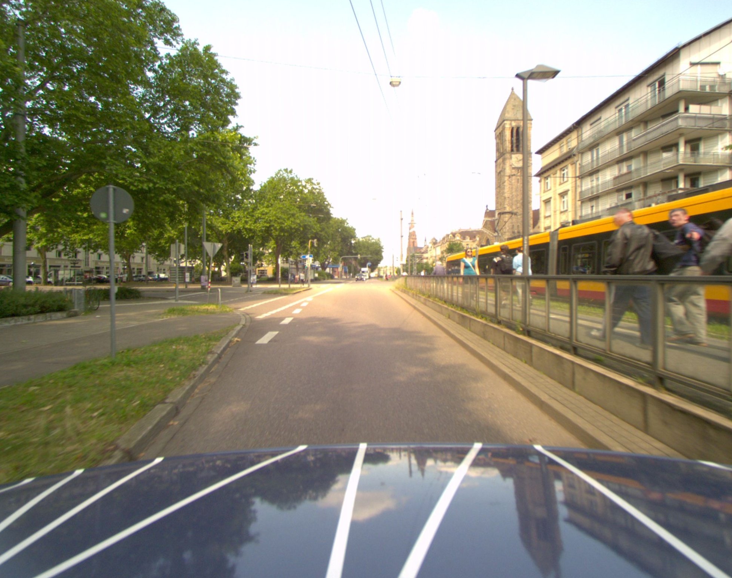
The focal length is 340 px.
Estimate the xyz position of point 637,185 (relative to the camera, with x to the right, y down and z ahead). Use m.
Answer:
(24.82, -9.49, 30.97)

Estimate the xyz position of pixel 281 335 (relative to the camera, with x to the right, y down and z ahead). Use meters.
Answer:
(-2.29, 1.23, 9.16)

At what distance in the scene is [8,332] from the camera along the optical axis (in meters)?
8.65

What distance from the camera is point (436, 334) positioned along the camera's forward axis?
352 inches

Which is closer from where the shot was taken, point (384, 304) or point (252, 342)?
point (252, 342)

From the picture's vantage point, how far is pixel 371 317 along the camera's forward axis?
12.4m

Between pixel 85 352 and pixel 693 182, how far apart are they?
42693 mm

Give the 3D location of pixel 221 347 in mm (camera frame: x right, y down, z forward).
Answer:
(-3044, 1226, 7154)

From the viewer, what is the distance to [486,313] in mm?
7020

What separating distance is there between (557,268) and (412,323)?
27.4ft

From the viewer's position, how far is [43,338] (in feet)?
26.1

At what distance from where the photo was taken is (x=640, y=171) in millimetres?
29325

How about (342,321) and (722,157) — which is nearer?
(342,321)

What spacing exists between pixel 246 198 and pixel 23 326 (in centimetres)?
4559

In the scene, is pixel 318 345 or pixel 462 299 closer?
pixel 318 345

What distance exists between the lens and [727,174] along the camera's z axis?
85.5 feet

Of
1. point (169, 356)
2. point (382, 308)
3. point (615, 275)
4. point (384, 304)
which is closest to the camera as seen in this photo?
point (615, 275)

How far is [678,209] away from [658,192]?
27.3 meters

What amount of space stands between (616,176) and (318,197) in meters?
36.9

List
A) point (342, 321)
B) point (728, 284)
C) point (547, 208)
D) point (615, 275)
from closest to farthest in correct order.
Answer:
point (728, 284) → point (615, 275) → point (342, 321) → point (547, 208)

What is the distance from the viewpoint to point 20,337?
26.3ft

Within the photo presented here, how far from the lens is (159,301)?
20.2 m

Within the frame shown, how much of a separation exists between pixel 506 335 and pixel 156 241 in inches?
2688
